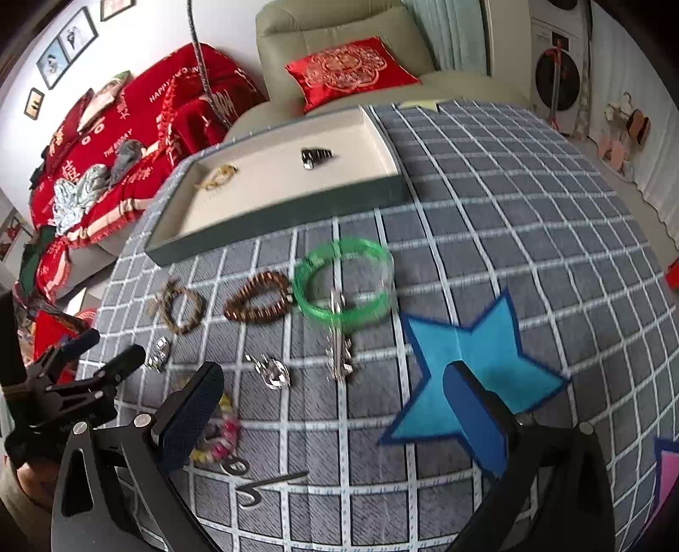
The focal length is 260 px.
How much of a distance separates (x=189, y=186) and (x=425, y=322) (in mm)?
381

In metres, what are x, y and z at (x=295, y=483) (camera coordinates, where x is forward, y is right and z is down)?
(0.129, -0.023, 0.119)

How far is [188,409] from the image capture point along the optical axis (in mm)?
77

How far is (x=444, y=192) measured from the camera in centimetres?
22.5

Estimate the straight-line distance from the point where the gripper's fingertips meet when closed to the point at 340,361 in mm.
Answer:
36

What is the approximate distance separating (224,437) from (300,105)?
102.8 cm

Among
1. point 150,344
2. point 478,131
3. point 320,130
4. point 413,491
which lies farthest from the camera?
point 320,130

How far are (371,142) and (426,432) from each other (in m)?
0.324

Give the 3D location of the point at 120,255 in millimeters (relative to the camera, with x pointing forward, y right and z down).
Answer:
(322, -347, -57)

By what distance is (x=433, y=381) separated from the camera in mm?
144

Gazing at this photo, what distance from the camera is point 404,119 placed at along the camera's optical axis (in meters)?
0.333

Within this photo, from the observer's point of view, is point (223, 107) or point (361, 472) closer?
point (361, 472)

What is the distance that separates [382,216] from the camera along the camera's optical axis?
8.86 inches

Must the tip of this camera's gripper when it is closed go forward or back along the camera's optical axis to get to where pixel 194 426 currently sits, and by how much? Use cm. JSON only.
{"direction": "back", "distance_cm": 5.1}

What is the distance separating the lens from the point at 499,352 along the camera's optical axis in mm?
141

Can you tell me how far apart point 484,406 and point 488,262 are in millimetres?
139

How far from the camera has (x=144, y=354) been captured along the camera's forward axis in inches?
6.66

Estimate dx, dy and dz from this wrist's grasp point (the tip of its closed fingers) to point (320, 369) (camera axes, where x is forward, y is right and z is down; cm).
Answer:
(3.7, -0.9, 1.6)

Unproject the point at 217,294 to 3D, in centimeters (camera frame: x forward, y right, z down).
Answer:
(22.4, -10.5, 0.4)

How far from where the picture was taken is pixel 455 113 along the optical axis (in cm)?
32.1

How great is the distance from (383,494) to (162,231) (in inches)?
13.89

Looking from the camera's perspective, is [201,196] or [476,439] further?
[201,196]

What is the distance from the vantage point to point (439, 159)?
0.842 feet

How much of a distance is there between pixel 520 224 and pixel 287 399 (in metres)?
0.239

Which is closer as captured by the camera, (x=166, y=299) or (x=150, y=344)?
(x=150, y=344)

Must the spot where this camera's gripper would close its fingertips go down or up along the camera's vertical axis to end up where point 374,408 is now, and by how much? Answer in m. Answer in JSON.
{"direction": "down", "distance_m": 0.035}

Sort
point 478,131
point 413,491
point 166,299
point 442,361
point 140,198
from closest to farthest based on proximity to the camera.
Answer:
point 413,491
point 442,361
point 166,299
point 478,131
point 140,198
